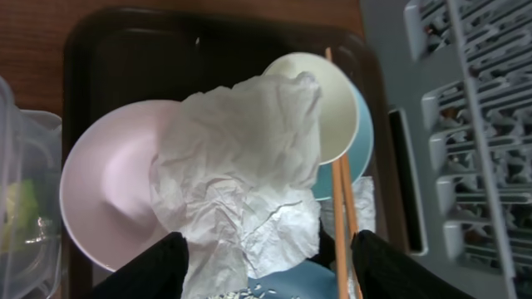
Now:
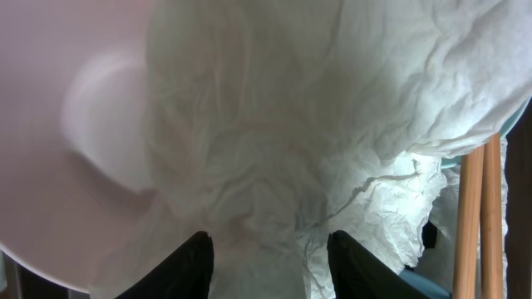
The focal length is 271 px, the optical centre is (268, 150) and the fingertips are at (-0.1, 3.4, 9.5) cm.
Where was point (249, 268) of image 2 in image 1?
[213, 256]
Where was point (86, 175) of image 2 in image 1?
[110, 215]
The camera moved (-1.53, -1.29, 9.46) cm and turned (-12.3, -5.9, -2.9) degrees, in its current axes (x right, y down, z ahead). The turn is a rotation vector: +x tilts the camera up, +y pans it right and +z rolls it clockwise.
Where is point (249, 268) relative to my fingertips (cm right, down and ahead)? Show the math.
In image 1: (213, 256)
Lens distortion: small
Without the rotation = (213, 256) rotated by (12.3, 5.9, 2.9) degrees = (240, 190)
Shift in y = 190 - 268 = -78 px
Pixels from centre = 190 - 150 = 40 px
Depth = (focal length · move down - pixels from centre · move ahead) / shift = (271 · (-1.29) - 40 · 9.46) / (-78) = (-349.59 - 378.4) / (-78) = -727.99 / (-78) = 9.3 cm
Right of the camera = (x - centre x) · depth / focal length = (249 - 268) · 9.3 / 271 = -0.7 cm
Down from the camera = (y - centre y) · depth / focal length = (268 - 150) · 9.3 / 271 = 4.0 cm
Offset = (right, down, depth) - fingertips = (-0.7, 4.0, 9.3) - (-0.1, 3.4, 9.5) = (-0.6, 0.6, -0.2) cm
Between the fingers? yes
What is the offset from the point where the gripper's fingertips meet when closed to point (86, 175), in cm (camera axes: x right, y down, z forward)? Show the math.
In image 1: (110, 215)
Lens distortion: small
Without the rotation = (110, 215) rotated by (12.3, 5.9, 2.9) degrees = (147, 147)
Shift in x = 147 - 86 = 61 px
Pixels from centre = 147 - 268 = -121 px
Depth = (focal length · move right - pixels from centre · move ahead) / shift = (271 · (-1.53) - (-121) · 9.46) / 61 = (-414.63 - (-1144.66)) / 61 = 730.03 / 61 = 12.0 cm
Right of the camera = (x - centre x) · depth / focal length = (86 - 268) · 12.0 / 271 = -8.1 cm
Down from the camera = (y - centre y) · depth / focal length = (175 - 150) · 12.0 / 271 = 1.1 cm
Offset = (right, down, depth) - fingertips = (-8.1, 1.1, 12.0) - (-0.1, 3.4, 9.5) = (-8.0, -2.3, 2.5) cm
Between the fingers? no
